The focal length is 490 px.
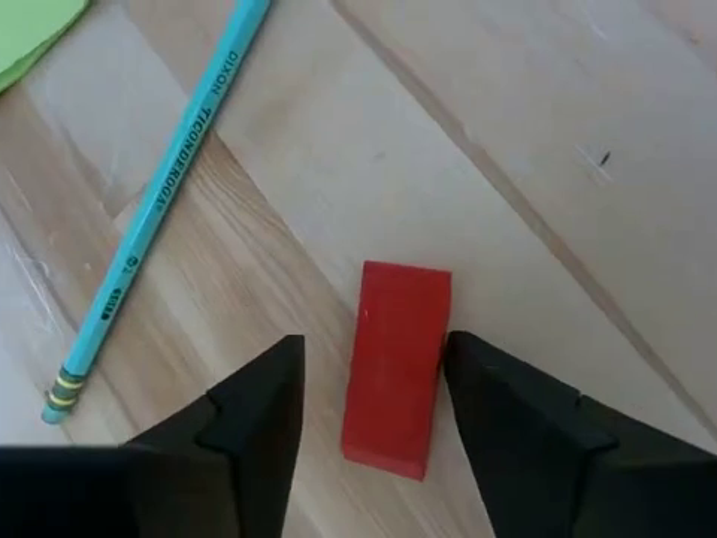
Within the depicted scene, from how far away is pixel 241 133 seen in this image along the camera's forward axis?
0.113 m

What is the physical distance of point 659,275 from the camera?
89 millimetres

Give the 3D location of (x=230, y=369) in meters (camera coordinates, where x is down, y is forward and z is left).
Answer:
(0.025, 0.118, 0.032)

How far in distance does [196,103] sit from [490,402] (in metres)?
0.091

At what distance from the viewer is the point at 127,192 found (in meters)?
0.125

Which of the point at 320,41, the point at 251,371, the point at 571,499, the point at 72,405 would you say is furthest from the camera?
the point at 72,405

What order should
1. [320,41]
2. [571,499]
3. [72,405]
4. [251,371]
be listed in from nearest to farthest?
[571,499]
[251,371]
[320,41]
[72,405]

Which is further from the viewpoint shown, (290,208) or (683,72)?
(290,208)

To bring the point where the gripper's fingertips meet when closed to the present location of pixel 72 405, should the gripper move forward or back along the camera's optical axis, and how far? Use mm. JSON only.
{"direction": "forward", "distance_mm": 25}

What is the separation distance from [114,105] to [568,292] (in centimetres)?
11.9

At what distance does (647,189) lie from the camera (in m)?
0.089

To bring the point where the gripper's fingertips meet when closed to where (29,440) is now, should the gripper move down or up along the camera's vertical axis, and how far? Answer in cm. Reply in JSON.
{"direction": "down", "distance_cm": 3.2}

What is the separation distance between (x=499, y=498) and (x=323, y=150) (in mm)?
77

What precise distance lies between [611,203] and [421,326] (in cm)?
4.2

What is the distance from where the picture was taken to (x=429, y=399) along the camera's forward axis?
0.097 meters

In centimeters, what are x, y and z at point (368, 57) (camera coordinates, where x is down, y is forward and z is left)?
(-4.5, 10.3, -0.2)

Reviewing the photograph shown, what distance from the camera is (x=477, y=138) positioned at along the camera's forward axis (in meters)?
0.097

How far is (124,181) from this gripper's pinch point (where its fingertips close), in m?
0.081

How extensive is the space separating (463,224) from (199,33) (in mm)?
78

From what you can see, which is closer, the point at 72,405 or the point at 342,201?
the point at 342,201

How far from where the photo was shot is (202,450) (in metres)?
0.057

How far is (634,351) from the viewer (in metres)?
0.091

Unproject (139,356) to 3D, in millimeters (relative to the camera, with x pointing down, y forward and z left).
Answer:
(23, 126, 59)

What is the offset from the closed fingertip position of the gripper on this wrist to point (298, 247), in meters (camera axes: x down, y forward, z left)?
(-0.025, 0.001, 0.019)

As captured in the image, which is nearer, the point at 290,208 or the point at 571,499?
the point at 571,499

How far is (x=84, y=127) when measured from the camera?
12.8cm

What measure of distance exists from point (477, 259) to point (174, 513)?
7.4 centimetres
